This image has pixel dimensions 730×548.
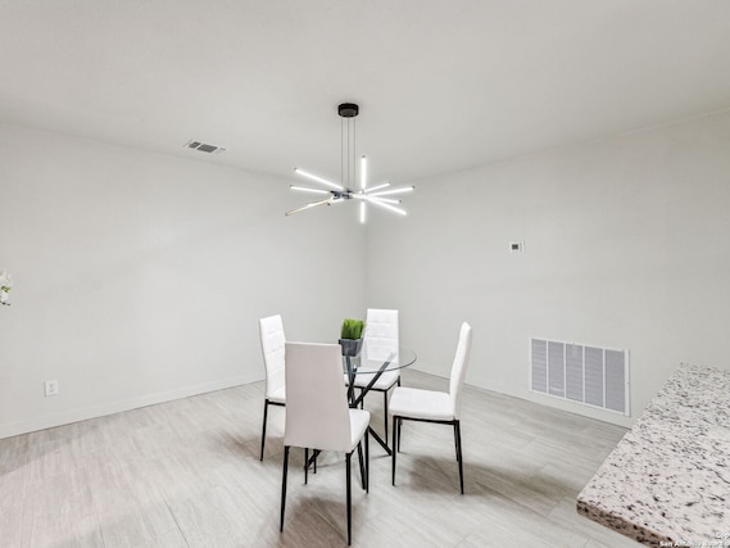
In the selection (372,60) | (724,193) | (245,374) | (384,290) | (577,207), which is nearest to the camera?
(372,60)

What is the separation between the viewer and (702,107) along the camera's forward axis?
2.69 metres

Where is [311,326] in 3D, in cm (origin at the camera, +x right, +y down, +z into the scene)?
(-74, 72, 493)

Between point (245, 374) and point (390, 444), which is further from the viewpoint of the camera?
point (245, 374)

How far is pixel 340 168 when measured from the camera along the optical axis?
417 centimetres

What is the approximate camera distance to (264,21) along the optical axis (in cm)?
171

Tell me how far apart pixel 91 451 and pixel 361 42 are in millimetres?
3347

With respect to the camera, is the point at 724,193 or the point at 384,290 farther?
the point at 384,290

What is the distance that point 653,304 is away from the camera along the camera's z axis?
120 inches

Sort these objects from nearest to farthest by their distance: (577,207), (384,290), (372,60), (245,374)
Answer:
(372,60), (577,207), (245,374), (384,290)

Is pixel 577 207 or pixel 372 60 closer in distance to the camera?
pixel 372 60

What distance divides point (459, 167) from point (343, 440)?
338cm

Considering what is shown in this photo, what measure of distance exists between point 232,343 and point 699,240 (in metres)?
4.47

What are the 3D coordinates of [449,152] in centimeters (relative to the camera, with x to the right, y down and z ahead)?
(85, -123, 366)

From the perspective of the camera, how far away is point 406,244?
5022mm

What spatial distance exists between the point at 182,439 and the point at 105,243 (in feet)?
6.32

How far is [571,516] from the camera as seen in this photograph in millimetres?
2011

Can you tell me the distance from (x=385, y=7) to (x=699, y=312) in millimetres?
3173

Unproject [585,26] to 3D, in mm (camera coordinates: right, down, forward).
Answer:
(1068, -1200, 1768)

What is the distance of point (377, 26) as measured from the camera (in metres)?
1.75

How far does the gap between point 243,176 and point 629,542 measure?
14.5ft

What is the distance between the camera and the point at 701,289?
2.84 meters

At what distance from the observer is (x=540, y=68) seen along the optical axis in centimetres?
214
